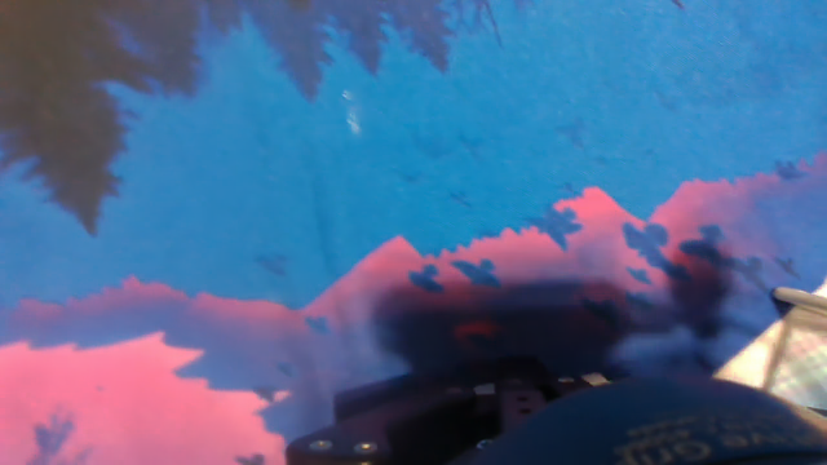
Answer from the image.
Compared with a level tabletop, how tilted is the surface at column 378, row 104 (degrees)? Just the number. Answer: 0
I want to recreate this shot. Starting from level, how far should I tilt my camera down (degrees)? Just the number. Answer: 84
